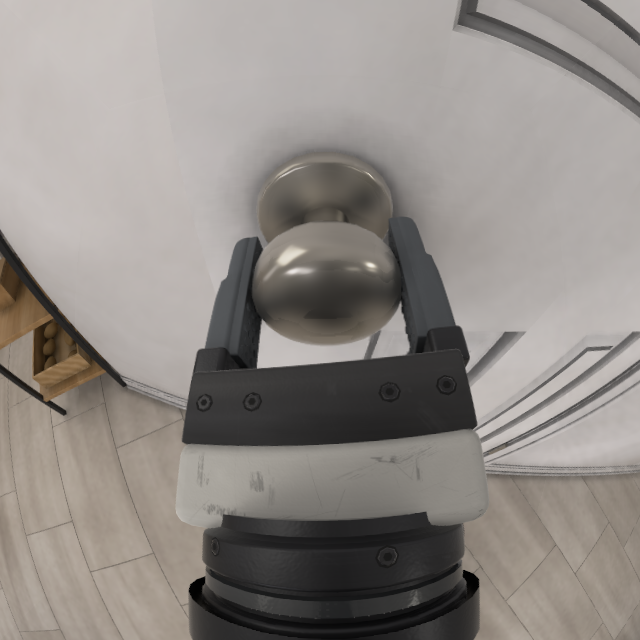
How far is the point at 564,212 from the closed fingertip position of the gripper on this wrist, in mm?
137

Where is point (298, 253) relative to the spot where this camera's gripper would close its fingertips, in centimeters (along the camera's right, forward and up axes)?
(-0.8, -3.7, -1.4)

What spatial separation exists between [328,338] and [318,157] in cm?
7.1

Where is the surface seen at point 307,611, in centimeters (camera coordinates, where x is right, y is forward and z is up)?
(-0.2, 3.4, -4.6)

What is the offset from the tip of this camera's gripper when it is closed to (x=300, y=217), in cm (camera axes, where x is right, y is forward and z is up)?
(-1.0, 0.3, 1.1)

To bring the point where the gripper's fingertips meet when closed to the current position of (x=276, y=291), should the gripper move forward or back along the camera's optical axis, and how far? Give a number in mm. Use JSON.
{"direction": "back", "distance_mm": 31}

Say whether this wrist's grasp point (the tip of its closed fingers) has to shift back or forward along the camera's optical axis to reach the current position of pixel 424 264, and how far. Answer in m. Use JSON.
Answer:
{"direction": "back", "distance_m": 0.028}

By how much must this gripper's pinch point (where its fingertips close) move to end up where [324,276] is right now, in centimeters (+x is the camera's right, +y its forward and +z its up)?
(-0.1, -3.6, -2.0)

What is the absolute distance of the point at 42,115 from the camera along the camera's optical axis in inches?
8.17

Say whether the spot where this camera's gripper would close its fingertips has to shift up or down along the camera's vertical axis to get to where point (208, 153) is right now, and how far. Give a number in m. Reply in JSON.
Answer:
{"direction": "up", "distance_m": 0.037}

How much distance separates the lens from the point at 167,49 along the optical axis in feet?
0.238

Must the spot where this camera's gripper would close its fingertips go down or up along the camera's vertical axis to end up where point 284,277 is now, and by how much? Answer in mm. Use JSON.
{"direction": "down", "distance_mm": 20}

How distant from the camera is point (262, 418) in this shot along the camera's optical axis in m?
0.067

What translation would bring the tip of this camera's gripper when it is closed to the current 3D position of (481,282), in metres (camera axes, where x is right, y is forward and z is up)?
(0.101, 0.054, -0.009)

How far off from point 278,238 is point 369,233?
1.14 inches

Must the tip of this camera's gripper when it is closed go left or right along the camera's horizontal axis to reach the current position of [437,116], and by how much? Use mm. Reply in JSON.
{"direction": "right", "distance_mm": 44}

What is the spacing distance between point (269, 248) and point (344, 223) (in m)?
0.025

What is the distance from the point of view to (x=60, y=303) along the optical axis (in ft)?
2.055

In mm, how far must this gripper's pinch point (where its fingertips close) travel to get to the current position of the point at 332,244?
40

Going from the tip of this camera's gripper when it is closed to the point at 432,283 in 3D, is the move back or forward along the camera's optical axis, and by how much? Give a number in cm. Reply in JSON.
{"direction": "back", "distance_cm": 3.3}
